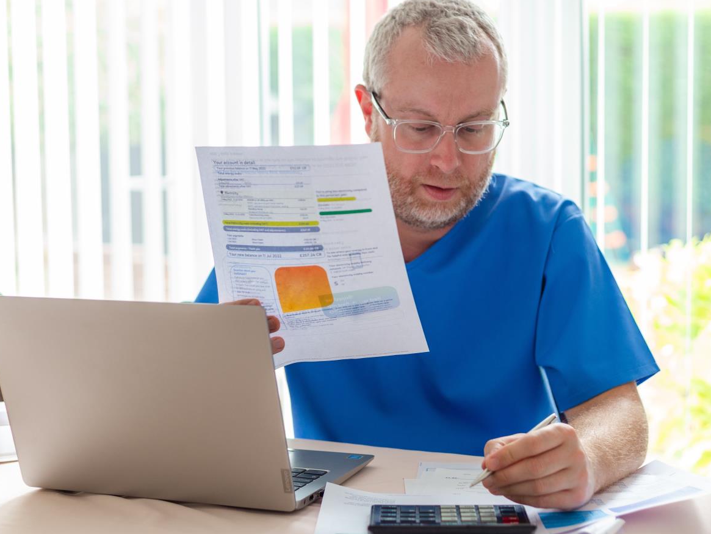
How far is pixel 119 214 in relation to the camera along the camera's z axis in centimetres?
274

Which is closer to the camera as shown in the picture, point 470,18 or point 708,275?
point 470,18

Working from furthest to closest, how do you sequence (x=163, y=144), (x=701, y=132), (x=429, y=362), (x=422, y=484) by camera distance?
(x=163, y=144), (x=701, y=132), (x=429, y=362), (x=422, y=484)

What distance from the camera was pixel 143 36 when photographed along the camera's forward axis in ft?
8.66

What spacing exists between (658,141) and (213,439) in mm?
1577

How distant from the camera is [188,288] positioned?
2.72 m

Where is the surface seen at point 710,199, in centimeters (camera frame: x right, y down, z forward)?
(85, -16, 212)

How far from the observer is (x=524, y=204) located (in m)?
1.50

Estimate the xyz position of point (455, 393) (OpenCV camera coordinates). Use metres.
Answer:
(0.16, 0.20, 1.44)

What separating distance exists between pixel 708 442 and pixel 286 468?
155cm

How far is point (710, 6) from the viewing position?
6.83 feet

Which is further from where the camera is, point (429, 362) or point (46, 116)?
point (46, 116)

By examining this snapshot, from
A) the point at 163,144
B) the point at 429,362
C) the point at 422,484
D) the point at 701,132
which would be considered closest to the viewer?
the point at 422,484

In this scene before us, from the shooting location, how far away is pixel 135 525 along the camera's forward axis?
0.93m

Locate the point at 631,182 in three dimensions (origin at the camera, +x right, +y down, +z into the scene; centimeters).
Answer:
(68, -21, 219)

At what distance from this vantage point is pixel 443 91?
140cm

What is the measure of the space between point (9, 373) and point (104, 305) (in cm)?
18

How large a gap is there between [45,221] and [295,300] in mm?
1971

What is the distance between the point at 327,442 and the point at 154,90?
1.68 metres

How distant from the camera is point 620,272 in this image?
2231 millimetres

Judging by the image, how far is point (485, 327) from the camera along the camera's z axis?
1450 mm

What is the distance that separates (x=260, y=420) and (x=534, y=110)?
5.01 feet

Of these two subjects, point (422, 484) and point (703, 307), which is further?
point (703, 307)
